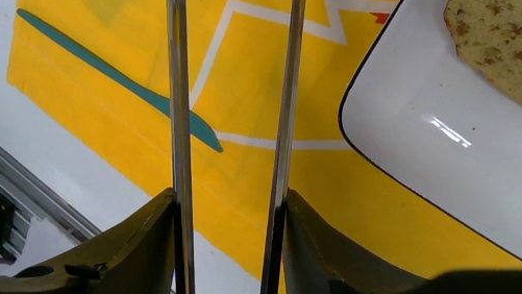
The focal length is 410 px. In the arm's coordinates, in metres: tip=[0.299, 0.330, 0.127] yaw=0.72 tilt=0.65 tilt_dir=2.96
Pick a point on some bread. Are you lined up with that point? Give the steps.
Bread: at (513, 13)
Going straight down, the gripper lands at: (316, 118)
Offset right in the picture ≈ 0.082 m
Offset up in the picture ≈ 0.064 m
Picture right, in the arm's axes = (cos(yaw), sin(yaw)) = (cos(0.72), sin(0.72)) = (0.752, 0.659)
Picture up, in the arm's axes = (-sin(yaw), cos(yaw)) = (-0.659, 0.752)
Move = offset right * picture right + offset up * picture up = 0.082 * (0.752, 0.659) + 0.064 * (-0.659, 0.752) = (0.019, 0.102) m
Goal = tip + move = (0.299, 0.330) + (0.019, 0.102) = (0.318, 0.432) m
Length of the move = sqrt(0.019^2 + 0.102^2) = 0.104 m
Lined up (within 0.02 m)? 0.104 >= 0.02, so no
